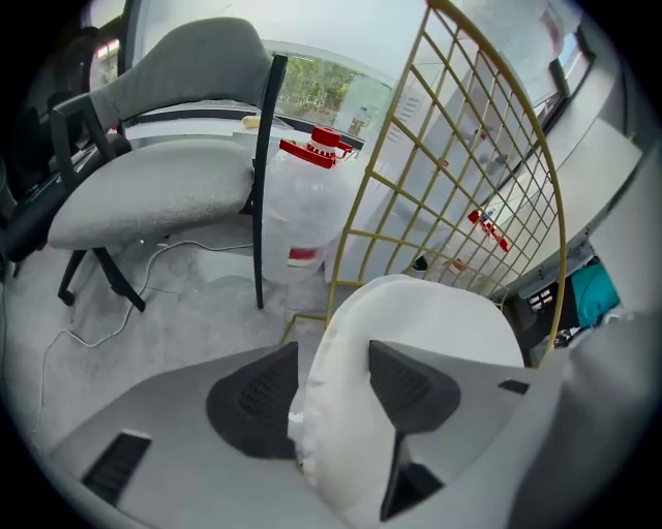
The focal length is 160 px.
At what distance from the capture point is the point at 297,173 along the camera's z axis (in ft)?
0.86

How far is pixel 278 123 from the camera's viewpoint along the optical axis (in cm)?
59.3

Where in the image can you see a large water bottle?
(309,206)

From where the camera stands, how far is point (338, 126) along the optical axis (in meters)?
0.74

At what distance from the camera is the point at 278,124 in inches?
23.22

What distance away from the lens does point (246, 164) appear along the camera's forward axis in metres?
0.23

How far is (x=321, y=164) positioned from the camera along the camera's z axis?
247 mm

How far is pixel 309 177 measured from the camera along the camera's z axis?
268 millimetres
